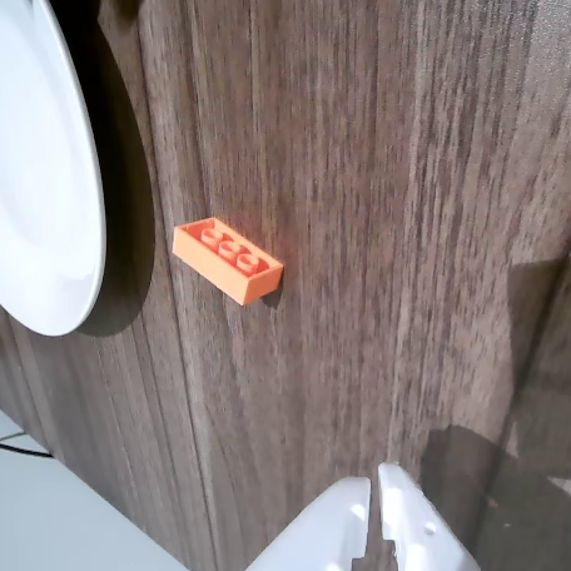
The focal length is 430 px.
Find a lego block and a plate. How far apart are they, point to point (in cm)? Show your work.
Lego block: at (209, 244), depth ≈ 15.1 cm
Plate: at (30, 207), depth ≈ 23.1 cm
Offset across the image ≈ 12.0 cm
Depth offset = 23.1 − 15.1 = 8.0 cm
Distance = √(offset across the image² + depth offset²) = √(12.0² + 8.0²) = 14.4 cm
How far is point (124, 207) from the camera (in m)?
0.19
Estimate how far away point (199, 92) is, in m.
0.14
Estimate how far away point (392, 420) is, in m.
0.15
